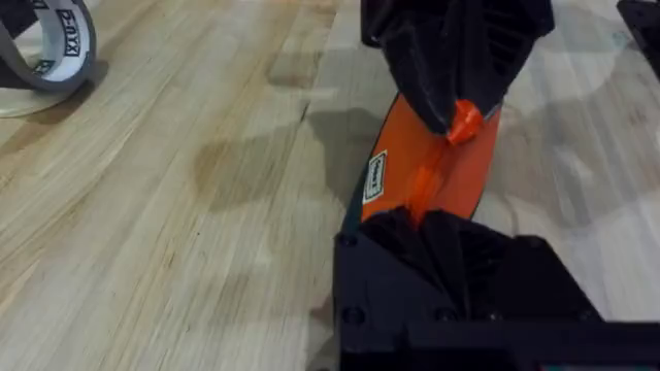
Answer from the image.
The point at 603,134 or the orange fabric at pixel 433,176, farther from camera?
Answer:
The point at 603,134.
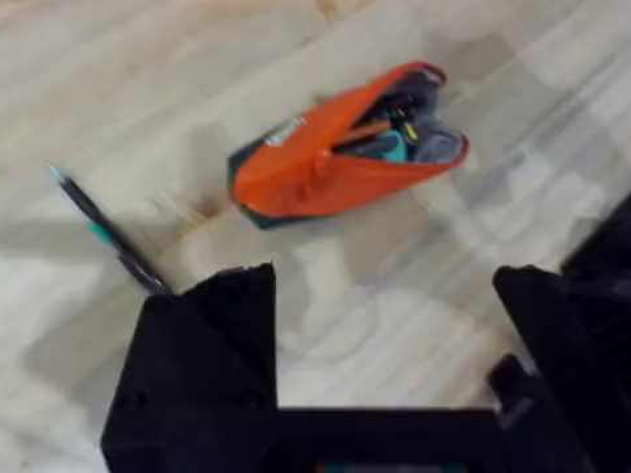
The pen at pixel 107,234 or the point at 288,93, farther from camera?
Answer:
The point at 288,93.
